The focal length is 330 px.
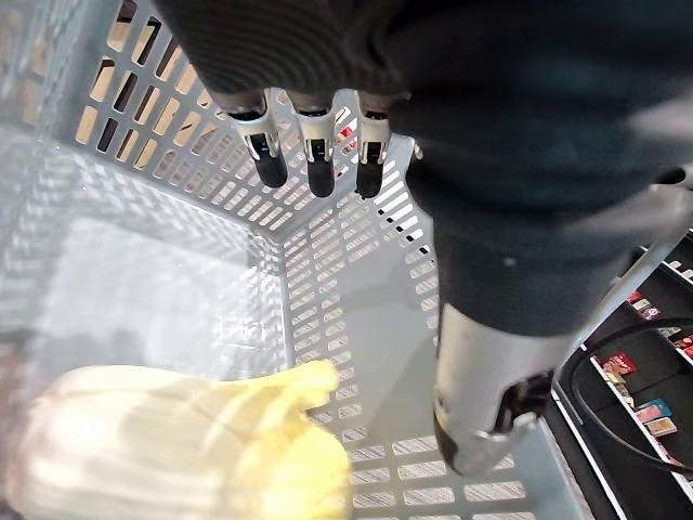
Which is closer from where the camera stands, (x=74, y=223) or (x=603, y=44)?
(x=603, y=44)

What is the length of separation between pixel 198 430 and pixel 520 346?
0.179 meters

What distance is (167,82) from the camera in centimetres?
23.0

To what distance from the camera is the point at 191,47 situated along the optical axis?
71mm

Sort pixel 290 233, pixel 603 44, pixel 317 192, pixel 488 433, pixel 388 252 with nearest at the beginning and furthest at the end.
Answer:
pixel 603 44, pixel 488 433, pixel 317 192, pixel 388 252, pixel 290 233

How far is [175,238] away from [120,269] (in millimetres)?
54

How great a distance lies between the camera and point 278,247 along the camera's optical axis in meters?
0.376

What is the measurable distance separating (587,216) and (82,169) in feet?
1.120

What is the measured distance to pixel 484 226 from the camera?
5.5cm

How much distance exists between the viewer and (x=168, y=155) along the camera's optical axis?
282mm

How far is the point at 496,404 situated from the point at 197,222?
320mm

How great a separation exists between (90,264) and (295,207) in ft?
0.588

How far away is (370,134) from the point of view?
0.156 meters

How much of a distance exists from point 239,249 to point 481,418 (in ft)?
1.010

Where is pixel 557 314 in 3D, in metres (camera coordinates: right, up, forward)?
(0.038, -0.009, 0.063)

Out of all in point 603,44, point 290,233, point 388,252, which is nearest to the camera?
point 603,44

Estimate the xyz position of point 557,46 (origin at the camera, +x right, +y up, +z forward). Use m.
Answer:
(0.024, 0.027, 0.040)

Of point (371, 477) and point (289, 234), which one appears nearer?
point (371, 477)

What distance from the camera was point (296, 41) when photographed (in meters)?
0.062

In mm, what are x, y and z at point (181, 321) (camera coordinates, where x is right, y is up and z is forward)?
(-146, -43, 275)

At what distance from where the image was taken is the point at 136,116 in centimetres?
24.9

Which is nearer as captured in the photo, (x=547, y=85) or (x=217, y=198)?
(x=547, y=85)

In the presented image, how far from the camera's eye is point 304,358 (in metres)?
0.301
